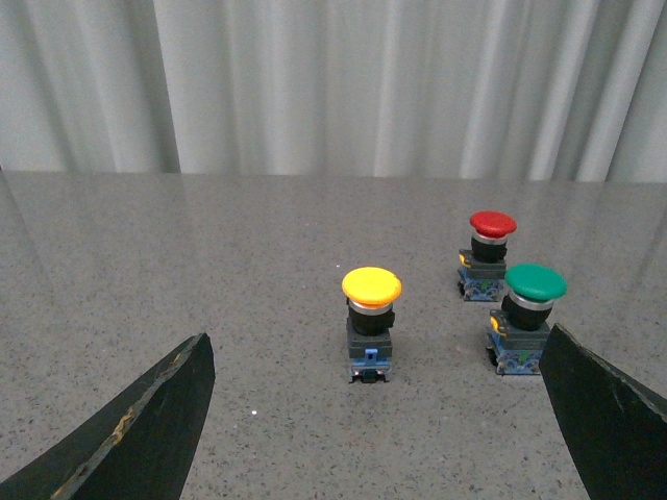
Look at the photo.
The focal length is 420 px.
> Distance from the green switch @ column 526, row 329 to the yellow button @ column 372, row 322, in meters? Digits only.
0.106
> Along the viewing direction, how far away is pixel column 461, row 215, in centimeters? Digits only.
55.7
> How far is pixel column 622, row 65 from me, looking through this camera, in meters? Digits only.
0.584
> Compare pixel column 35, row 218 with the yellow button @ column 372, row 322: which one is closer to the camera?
yellow button @ column 372, row 322
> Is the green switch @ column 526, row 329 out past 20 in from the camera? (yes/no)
No
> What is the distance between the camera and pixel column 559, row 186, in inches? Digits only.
25.9
